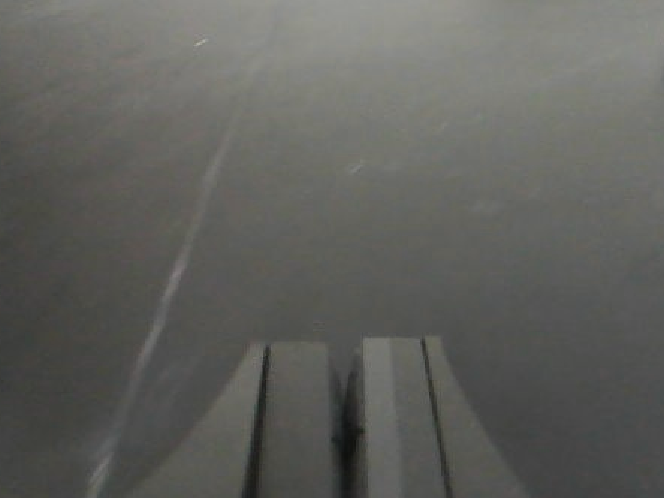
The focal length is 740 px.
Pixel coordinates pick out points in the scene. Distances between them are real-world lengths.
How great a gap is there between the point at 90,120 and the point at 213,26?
0.498 ft

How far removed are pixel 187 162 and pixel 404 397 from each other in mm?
348

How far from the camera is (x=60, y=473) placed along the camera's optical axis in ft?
0.903

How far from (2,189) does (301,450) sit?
0.393 m

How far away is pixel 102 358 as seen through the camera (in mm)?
315

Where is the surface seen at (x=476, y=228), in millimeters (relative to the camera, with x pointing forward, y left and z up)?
(345, -68, 10)

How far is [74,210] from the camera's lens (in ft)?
1.331

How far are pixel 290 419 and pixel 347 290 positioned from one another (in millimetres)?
228

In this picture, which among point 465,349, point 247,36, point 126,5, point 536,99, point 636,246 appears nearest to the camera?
point 465,349

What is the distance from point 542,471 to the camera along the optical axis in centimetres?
24.8

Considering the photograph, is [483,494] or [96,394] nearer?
[483,494]

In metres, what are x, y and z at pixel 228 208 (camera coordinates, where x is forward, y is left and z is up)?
(0.386, 0.054, 0.021)

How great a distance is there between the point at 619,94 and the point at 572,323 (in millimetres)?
185

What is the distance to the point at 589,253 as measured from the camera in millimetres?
321

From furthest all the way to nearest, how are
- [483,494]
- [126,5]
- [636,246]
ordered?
[126,5] → [636,246] → [483,494]

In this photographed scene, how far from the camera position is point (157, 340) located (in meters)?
0.318

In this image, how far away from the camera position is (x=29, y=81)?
1.815ft

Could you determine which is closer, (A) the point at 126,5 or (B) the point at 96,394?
(B) the point at 96,394

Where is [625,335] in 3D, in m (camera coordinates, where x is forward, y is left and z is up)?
(0.285, -0.113, -0.033)

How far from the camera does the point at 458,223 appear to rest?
350mm

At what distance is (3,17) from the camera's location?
0.676 m

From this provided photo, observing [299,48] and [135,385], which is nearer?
[135,385]

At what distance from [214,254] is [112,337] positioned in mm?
62
